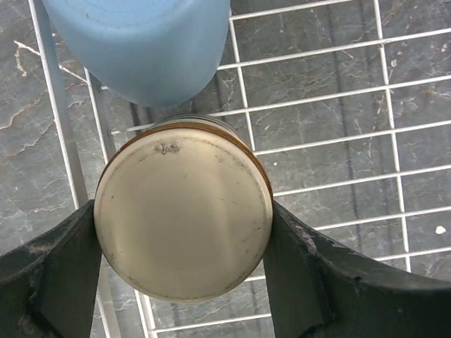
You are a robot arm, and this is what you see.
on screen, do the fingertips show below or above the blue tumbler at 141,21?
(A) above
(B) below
B
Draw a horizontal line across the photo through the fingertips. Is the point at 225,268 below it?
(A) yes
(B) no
A
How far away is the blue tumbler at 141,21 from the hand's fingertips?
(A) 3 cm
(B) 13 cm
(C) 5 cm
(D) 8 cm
D
